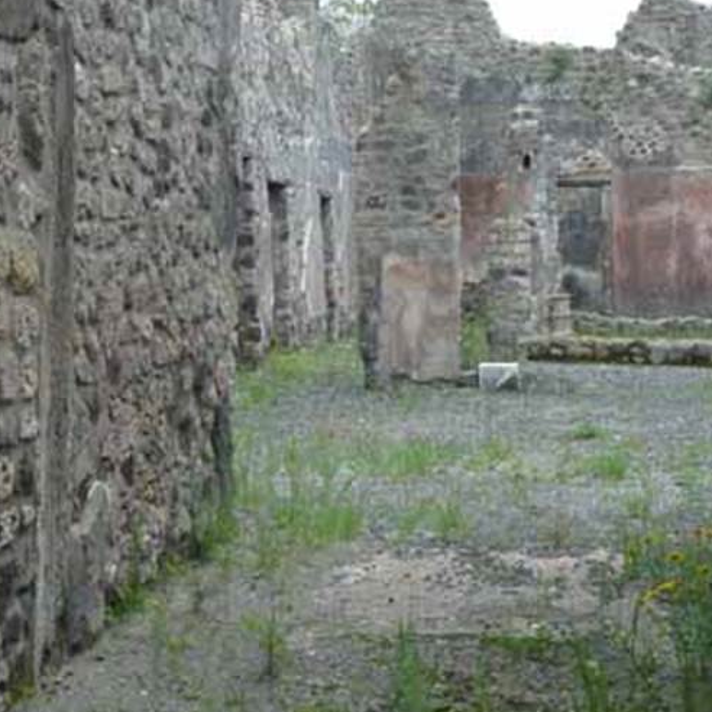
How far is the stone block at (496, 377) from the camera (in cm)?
1411.7
